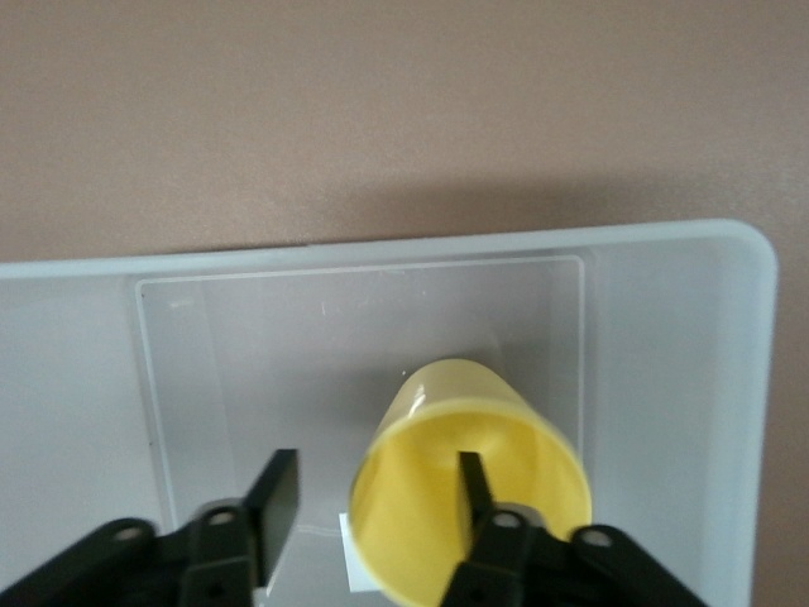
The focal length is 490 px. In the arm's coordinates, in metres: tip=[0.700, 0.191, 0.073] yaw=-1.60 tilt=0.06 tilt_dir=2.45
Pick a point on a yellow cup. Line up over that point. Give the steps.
Yellow cup: at (453, 407)
Going straight down, the gripper lands at: (381, 473)
Error right in the image ≈ 0.025 m
Error up in the image ≈ 0.032 m
Image right, in the arm's axes = (cos(yaw), sin(yaw)) = (cos(-1.60), sin(-1.60)) = (-0.029, -1.000)
Image up, in the arm's axes = (-sin(yaw), cos(yaw)) = (1.000, -0.029)
Move = error right · image right + error up · image up = 0.025 · (-0.029, -1.000) + 0.032 · (1.000, -0.029) = (0.031, -0.026) m
New position = tip + move = (0.700, 0.191) + (0.031, -0.026) = (0.731, 0.165) m
Distance to move = √(0.031² + (-0.026)²) = 0.040 m
Lined up to begin with (within 0.02 m)? 0.040 ≥ 0.02, so no
